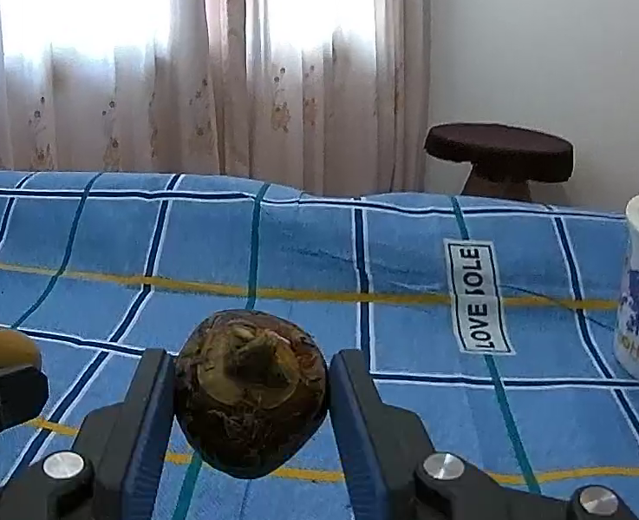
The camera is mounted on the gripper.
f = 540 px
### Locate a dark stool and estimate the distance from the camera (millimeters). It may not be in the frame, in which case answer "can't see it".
(497, 148), 1880 mm

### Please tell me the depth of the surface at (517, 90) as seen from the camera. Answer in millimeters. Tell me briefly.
I'd estimate 2257 mm.

